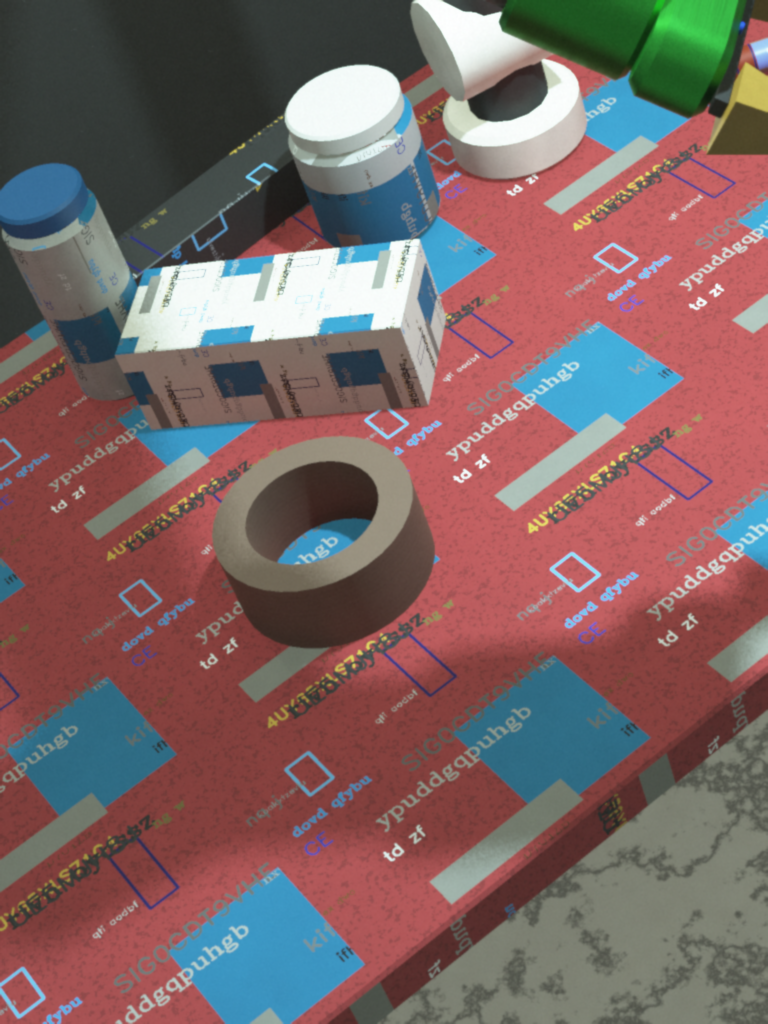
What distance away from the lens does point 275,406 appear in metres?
1.286

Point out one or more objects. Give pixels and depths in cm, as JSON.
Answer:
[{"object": "box", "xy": [284, 336], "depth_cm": 124.2}]

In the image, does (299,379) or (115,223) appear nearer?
(299,379)

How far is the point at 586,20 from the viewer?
33.28 inches

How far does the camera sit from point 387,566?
1133 millimetres

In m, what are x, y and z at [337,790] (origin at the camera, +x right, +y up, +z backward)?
(-0.024, -0.142, -1.087)

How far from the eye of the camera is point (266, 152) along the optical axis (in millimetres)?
1423

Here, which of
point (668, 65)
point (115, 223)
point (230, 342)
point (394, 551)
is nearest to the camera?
point (668, 65)

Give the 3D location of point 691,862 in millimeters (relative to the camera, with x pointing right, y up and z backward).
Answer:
(285, -325, -1973)

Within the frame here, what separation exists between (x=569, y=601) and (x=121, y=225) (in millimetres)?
780

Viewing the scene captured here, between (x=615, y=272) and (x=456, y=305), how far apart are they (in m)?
0.100

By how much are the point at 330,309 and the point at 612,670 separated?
0.294m

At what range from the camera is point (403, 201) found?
1.350 m

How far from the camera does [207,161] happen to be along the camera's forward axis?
1.801m

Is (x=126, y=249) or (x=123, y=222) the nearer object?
(x=126, y=249)

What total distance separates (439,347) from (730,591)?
10.97 inches

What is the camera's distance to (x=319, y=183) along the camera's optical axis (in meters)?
1.340

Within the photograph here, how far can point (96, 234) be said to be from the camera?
4.160ft
